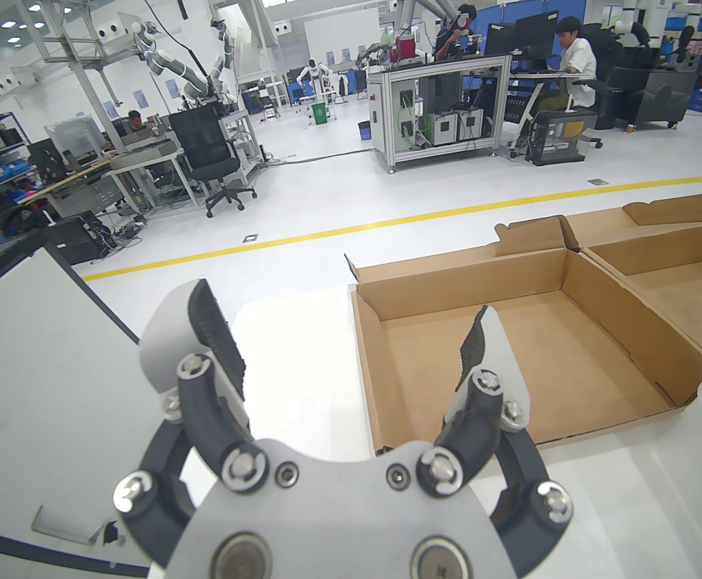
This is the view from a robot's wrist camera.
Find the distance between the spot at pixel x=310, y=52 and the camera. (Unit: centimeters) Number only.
529.4

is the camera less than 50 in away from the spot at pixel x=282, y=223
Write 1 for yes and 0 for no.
0

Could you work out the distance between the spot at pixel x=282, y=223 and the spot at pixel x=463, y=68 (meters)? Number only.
2.350

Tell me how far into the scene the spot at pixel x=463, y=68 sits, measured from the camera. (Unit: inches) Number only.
96.2

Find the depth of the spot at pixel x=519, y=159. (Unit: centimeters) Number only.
274.2

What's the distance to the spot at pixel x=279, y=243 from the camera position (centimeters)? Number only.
223.6

